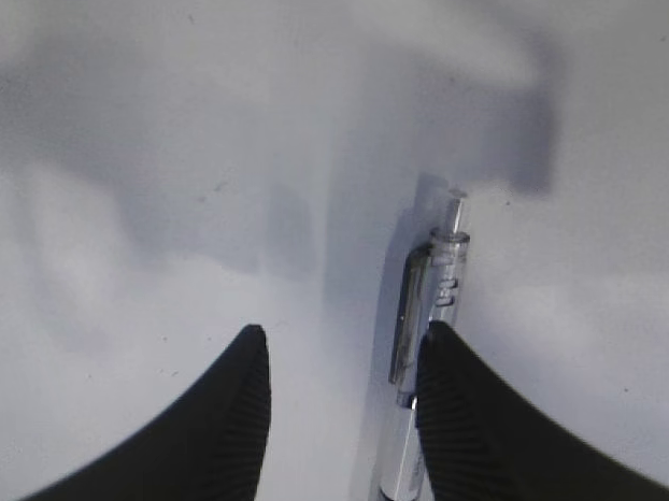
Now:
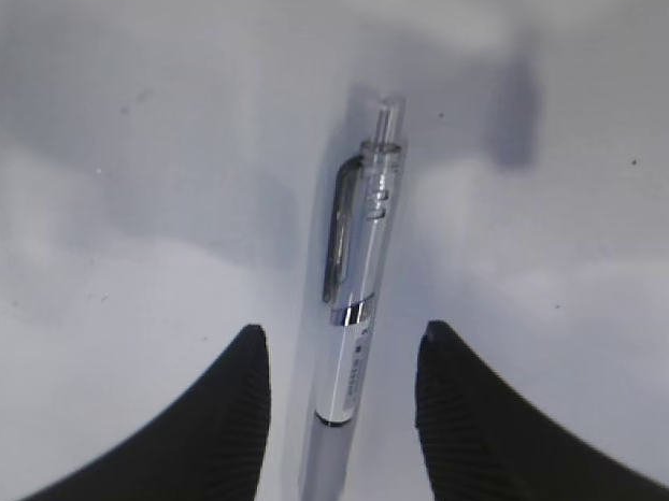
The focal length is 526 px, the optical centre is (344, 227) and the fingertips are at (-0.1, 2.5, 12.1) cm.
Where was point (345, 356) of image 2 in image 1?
[412, 438]
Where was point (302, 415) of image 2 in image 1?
[367, 489]
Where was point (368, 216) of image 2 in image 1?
[437, 303]
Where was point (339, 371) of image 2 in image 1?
[405, 453]
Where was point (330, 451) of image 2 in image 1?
out of view
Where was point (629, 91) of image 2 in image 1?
out of view
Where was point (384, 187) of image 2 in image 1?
[454, 276]
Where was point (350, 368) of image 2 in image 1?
[416, 450]
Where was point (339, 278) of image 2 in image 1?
[406, 360]
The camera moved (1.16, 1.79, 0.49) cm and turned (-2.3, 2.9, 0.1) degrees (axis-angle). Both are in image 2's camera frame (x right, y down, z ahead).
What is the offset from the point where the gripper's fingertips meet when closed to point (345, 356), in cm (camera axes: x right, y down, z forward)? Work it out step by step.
Same point in image 1: (412, 438)
Lens distortion: small
Without the rotation = (412, 438) rotated by (2.3, -2.9, -0.1) degrees = (385, 413)
Shift in y = 413 − 356 = 57 px
Pixels from centre = 413 − 227 = 186 px
Depth = (focal length × move down − pixels from centre × move ahead) ÷ shift = (526 × 1.79 − 186 × 0.49) ÷ 57 = (941.54 − 91.14) ÷ 57 = 850.4 ÷ 57 = 14.9 cm
Right of the camera = (x − centre x) × depth ÷ focal length = (345 − 344) × 14.9 ÷ 526 = 0.0 cm
Down from the camera = (y − centre y) × depth ÷ focal length = (356 − 227) × 14.9 ÷ 526 = 3.7 cm
From the fingertips = (right, down, depth) − fingertips = (0.0, 3.7, 14.9) − (-0.1, 2.5, 12.1) = (0.1, 1.2, 2.8) cm
Would the fingertips close on that exact spot? no
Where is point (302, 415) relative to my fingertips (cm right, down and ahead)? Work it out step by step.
Same point in image 1: (367, 489)
Lens distortion: small
Without the rotation = (367, 489) rotated by (2.3, -2.9, -0.1) degrees = (341, 463)
Shift in y = 463 − 415 = 48 px
Pixels from centre = 463 − 227 = 236 px
Depth = (focal length × move down − pixels from centre × move ahead) ÷ shift = (526 × 1.79 − 236 × 0.49) ÷ 48 = (941.54 − 115.64) ÷ 48 = 825.9 ÷ 48 = 17.2 cm
Right of the camera = (x − centre x) × depth ÷ focal length = (302 − 344) × 17.2 ÷ 526 = -1.4 cm
Down from the camera = (y − centre y) × depth ÷ focal length = (415 − 227) × 17.2 ÷ 526 = 6.1 cm
From the fingertips = (right, down, depth) − fingertips = (-1.4, 6.1, 17.2) − (-0.1, 2.5, 12.1) = (-1.3, 3.6, 5.1) cm
Would the fingertips close on that exact spot? no
